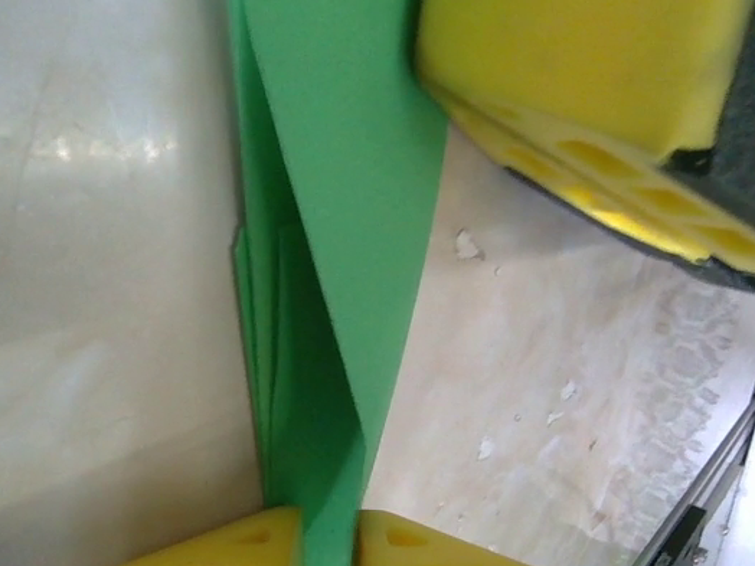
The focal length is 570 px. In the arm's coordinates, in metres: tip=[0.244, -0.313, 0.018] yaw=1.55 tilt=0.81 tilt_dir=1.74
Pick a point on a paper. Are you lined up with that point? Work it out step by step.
Paper: pixel (340, 130)
Spot straight below the gripper: (328, 537)
Error right in the image ~ 0.003 m
Error up in the image ~ 0.063 m
Image right, in the arm's axes = (cos(yaw), sin(yaw)) = (cos(1.55), sin(1.55)) = (0.021, 1.000)
Image up, in the arm's axes = (-sin(yaw), cos(yaw)) = (-1.000, 0.021)
Move = error right * image right + error up * image up = 0.003 * (0.021, 1.000) + 0.063 * (-1.000, 0.021) = (-0.063, 0.004) m
Goal = tip + move = (0.244, -0.313) + (-0.063, 0.004) = (0.181, -0.309) m
Distance to move = sqrt((-0.063)**2 + 0.004**2) = 0.063 m
Lined up (within 0.02 m)? 0.063 >= 0.02, so no
